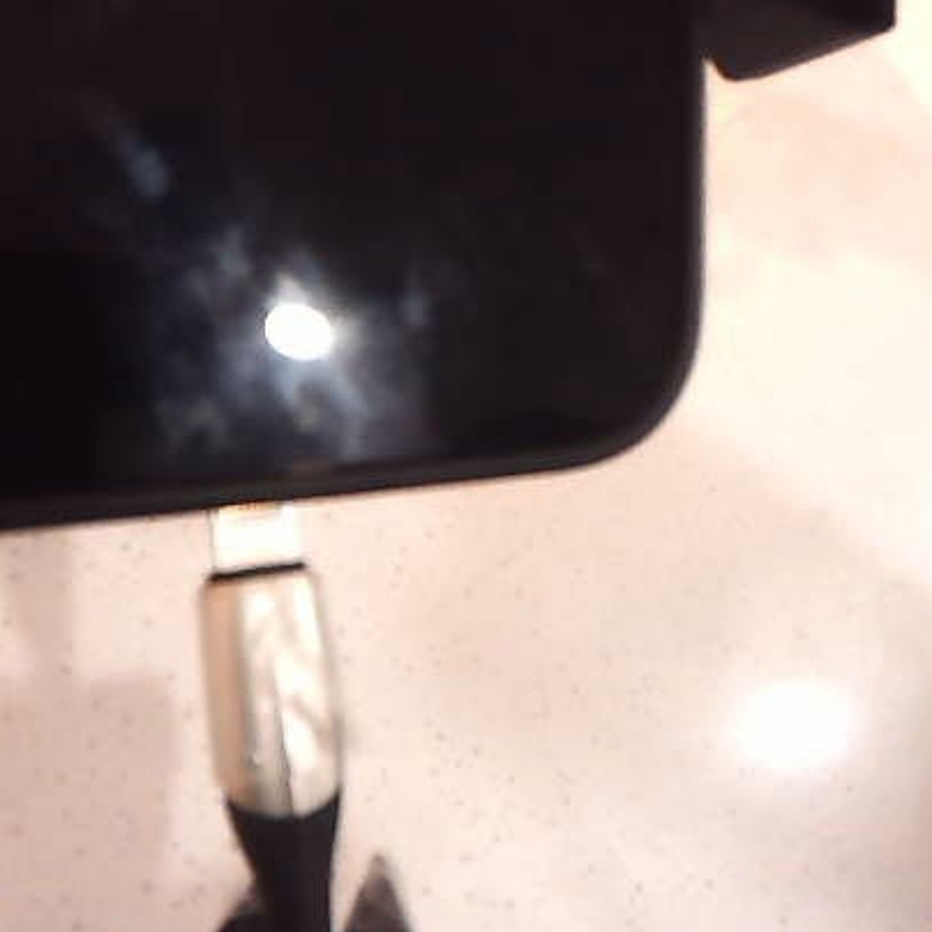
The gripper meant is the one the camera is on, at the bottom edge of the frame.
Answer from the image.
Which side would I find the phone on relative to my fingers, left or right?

left

